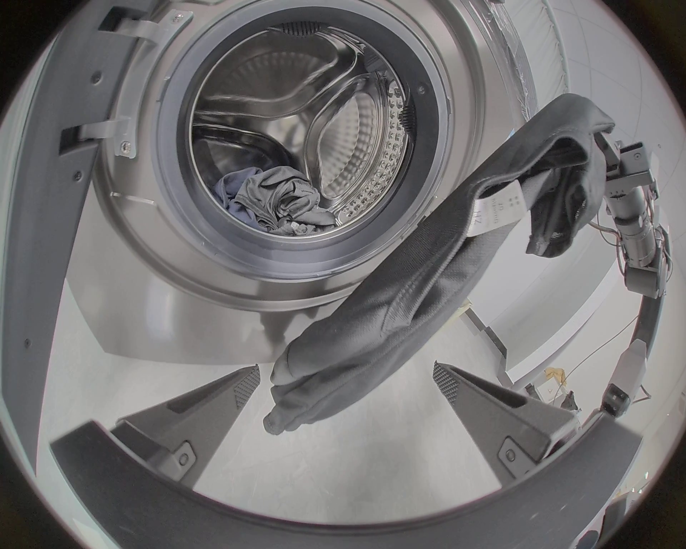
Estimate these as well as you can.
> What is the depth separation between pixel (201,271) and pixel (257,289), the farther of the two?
5.4 centimetres
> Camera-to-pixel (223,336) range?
27.8 centimetres
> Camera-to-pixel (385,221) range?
28.3 centimetres
